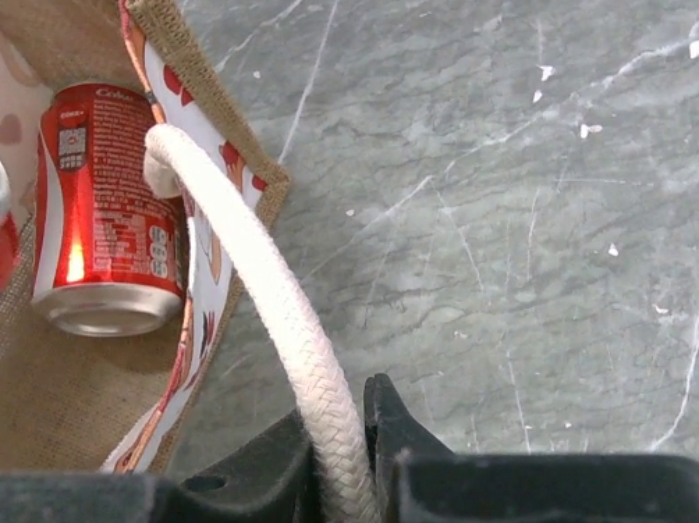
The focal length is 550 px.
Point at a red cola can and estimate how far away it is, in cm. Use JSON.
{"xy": [109, 239], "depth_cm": 24.0}
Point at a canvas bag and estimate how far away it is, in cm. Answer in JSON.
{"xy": [50, 398], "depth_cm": 28.8}
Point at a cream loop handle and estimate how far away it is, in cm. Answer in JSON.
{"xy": [326, 405], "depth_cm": 9.9}
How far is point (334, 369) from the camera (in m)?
0.102
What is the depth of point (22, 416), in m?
0.287
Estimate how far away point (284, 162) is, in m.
0.303
